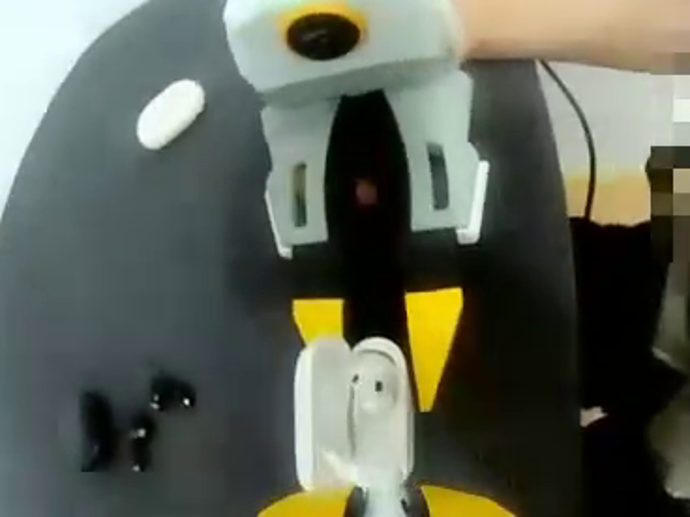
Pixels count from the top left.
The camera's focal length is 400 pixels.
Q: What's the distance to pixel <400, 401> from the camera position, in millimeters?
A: 136
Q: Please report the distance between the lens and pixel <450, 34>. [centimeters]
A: 10.9
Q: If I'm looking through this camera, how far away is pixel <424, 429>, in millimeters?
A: 158
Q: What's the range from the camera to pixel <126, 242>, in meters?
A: 0.271
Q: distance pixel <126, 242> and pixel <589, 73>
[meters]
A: 1.093
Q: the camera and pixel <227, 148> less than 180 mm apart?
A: no
